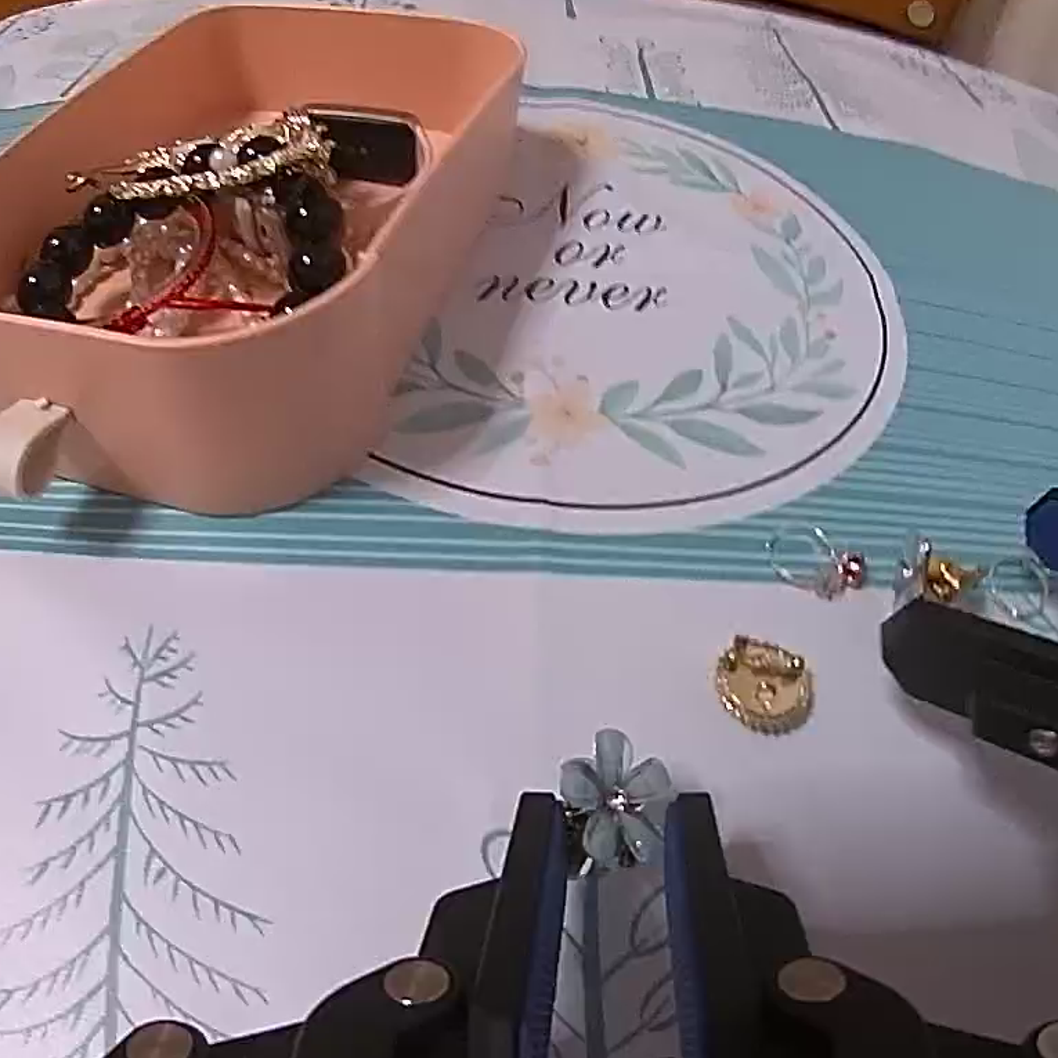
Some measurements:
Sorting the image centre and the round gold pendant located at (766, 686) by x ascending, which comes first, the centre or the object?
Answer:
the centre
Is the pixel column number of the round gold pendant higher than that of the image's centre column?
Answer:
yes
